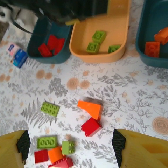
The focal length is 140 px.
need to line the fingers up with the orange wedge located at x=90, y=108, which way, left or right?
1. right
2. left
1

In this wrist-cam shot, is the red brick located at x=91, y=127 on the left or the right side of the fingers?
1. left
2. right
2

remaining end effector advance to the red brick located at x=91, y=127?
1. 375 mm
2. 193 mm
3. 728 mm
2

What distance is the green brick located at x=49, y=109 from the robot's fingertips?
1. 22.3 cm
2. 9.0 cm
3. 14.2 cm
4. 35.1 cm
4

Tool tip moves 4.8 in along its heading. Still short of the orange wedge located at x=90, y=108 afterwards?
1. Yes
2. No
1

